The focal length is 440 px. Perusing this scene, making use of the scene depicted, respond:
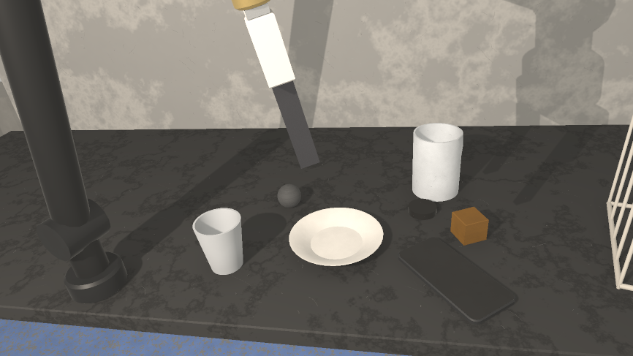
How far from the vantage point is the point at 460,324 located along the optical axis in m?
0.536

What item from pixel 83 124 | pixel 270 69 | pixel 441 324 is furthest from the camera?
pixel 83 124

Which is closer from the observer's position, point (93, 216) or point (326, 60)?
point (93, 216)

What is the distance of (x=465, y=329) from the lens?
0.530 m

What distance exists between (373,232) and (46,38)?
49.5 centimetres

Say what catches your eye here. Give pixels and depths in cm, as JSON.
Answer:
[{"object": "ball", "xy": [289, 196], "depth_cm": 76.9}, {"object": "block", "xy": [469, 226], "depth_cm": 64.5}, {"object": "plate", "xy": [335, 236], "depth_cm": 70.3}, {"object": "cup", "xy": [223, 244], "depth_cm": 61.8}]

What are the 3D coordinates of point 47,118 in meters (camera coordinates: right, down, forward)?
(-0.298, -0.066, 0.484)

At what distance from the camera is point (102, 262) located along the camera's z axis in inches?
24.77

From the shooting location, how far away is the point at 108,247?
29.13 inches

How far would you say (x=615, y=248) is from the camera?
615 mm

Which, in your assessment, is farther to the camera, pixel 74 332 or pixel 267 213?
pixel 74 332

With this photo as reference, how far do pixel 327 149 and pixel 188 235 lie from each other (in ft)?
1.237

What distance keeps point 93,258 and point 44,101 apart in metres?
0.243

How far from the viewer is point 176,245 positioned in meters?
0.728

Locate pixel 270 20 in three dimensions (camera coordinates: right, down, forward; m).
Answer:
(-0.027, -0.093, 0.256)

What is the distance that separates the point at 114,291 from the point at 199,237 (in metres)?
0.153

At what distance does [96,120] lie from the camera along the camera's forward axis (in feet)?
4.166

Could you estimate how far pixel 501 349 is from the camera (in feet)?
1.657
